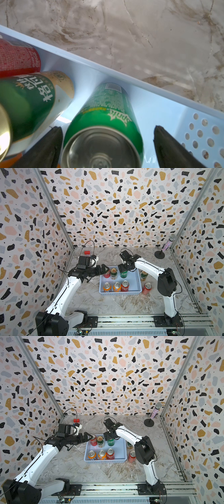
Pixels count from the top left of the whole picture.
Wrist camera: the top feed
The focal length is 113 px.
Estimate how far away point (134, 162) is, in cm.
7.4
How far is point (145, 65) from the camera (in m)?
0.183
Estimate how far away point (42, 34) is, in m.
0.193
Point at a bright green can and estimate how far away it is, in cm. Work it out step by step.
Position in the image: (102, 112)
Edge pixels: (69, 125), (138, 125)
Apparent size = 138 - 69 = 69 px
Actual size ≈ 5.1 cm
Depth = focal length × actual size / apparent size = 113 × 5.1 / 69 = 8.4 cm
